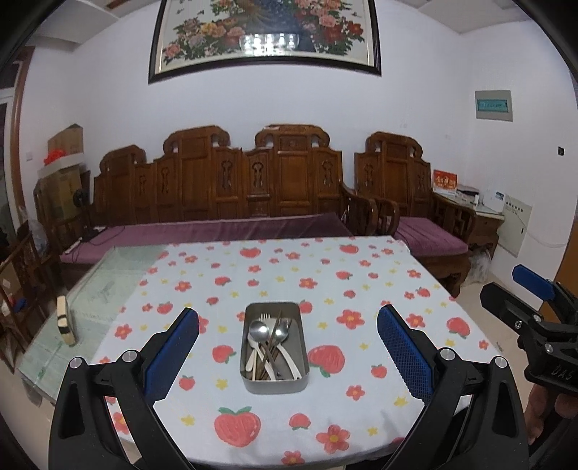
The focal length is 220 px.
How much distance separates the camera from the spot at (288,224)? (Unit: metres)
Answer: It's 1.38 m away.
For this image, is the camera closer to the spot at (291,364) or not, when compared with the spot at (332,102)?
Answer: Yep
Give me the depth of the spot at (295,94). (Unit: metres)
Answer: Estimated at 1.31 m.
Tell me the distance between the camera and the spot at (258,333). (Unit: metres)
Answer: Its depth is about 0.43 m.
Where along the depth axis is the spot at (131,338), counting from the camera? (Unit: metres)
Answer: I'd estimate 0.42 m.
Estimate depth: the spot at (309,192). (Unit: metres)
Answer: Roughly 1.51 m.
